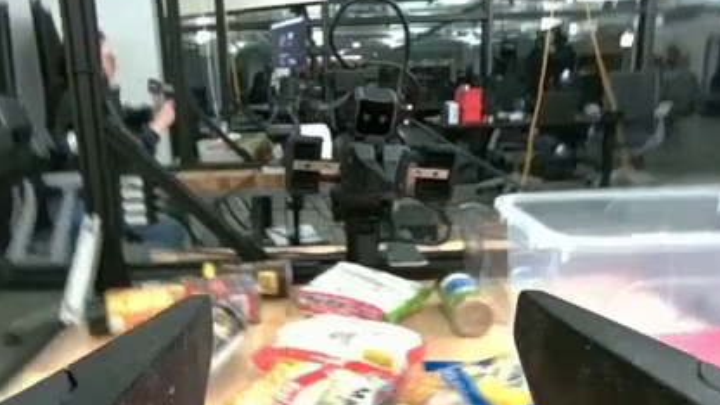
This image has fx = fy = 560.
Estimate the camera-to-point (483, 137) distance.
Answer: 14.8 feet
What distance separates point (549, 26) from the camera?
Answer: 15.1 feet
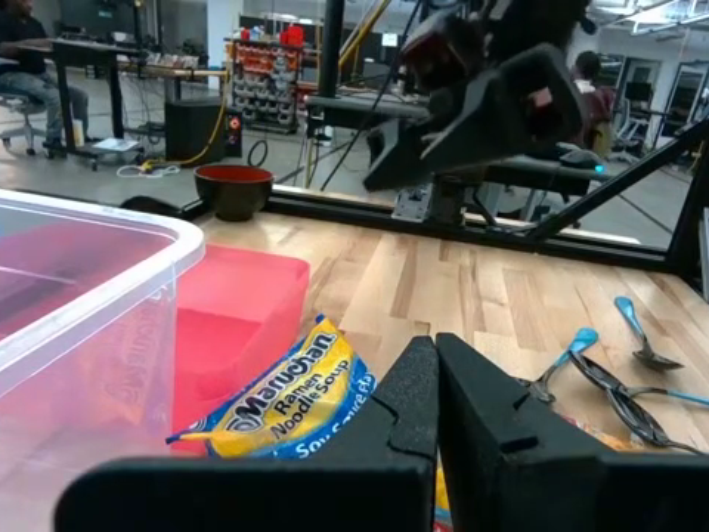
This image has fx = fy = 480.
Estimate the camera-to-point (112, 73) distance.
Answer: 14.5 feet
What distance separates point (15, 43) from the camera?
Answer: 12.7 feet
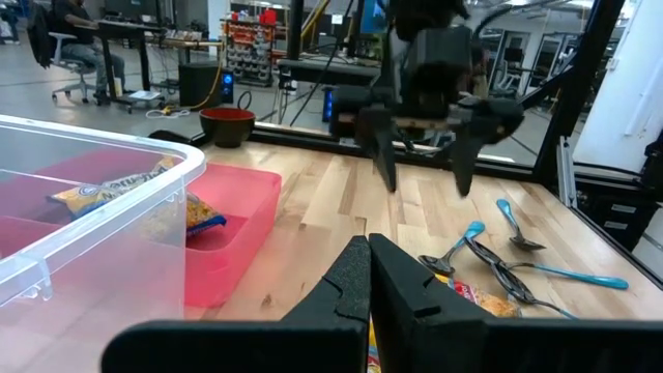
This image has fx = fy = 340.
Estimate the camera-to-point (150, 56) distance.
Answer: 15.3 feet
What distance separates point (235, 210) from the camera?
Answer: 1.5 feet
